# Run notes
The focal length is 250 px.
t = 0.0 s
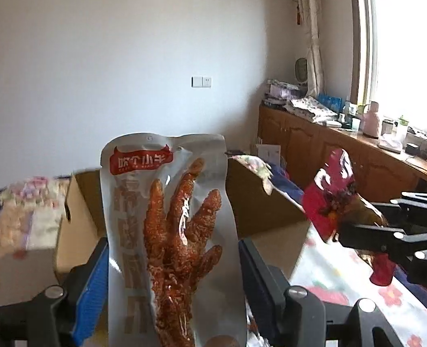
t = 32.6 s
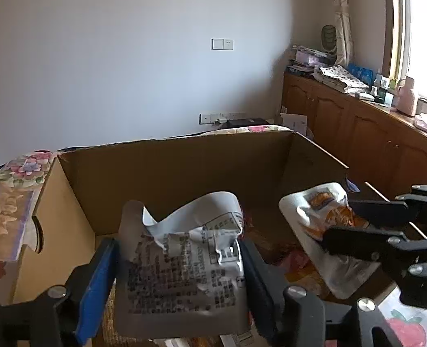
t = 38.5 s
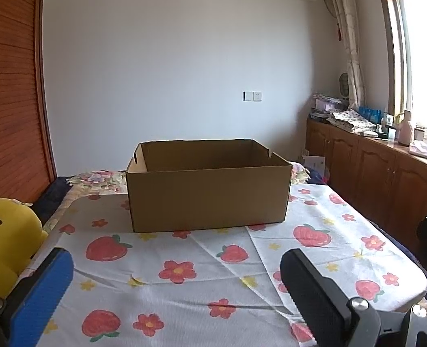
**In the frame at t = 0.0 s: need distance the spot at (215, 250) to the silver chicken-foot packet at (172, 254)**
2.1 cm

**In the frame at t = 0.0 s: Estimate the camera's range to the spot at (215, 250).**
11.4 cm

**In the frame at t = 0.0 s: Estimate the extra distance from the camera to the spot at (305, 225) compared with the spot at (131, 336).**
20.7 cm

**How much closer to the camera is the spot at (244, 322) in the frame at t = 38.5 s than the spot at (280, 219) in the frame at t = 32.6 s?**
9.0 cm

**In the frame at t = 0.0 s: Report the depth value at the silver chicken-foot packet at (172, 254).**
10.6 cm

